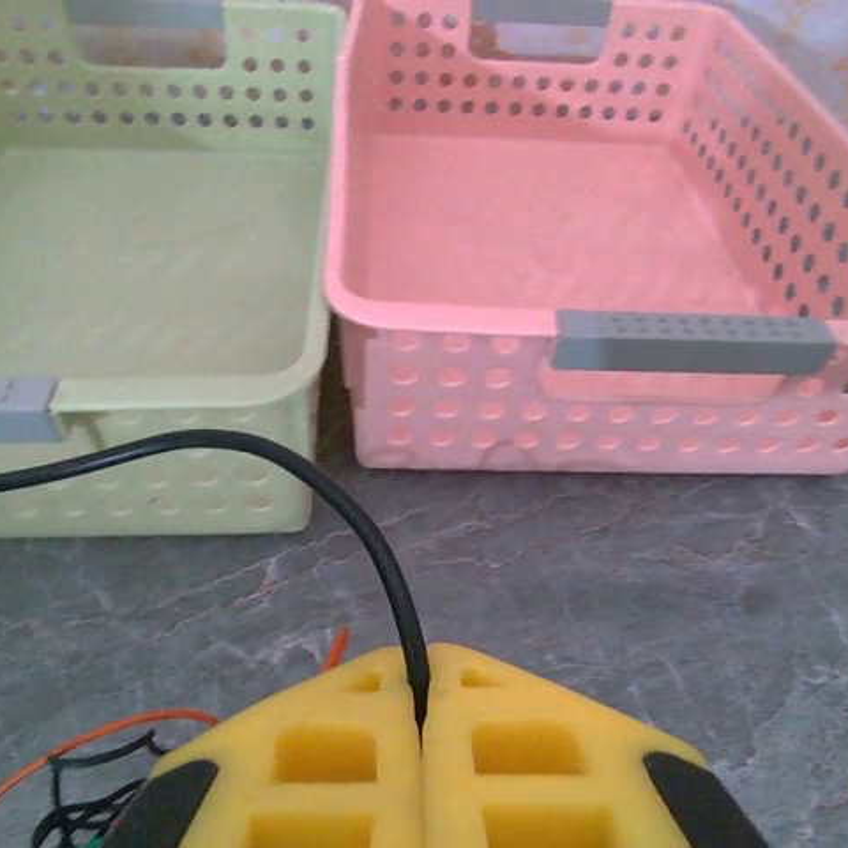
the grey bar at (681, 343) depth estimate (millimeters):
189
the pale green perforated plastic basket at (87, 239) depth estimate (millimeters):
343
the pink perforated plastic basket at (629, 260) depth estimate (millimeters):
352
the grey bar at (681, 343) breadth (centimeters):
1.6
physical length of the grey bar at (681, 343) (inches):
3.1
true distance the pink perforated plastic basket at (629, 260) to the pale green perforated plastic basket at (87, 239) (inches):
10.8
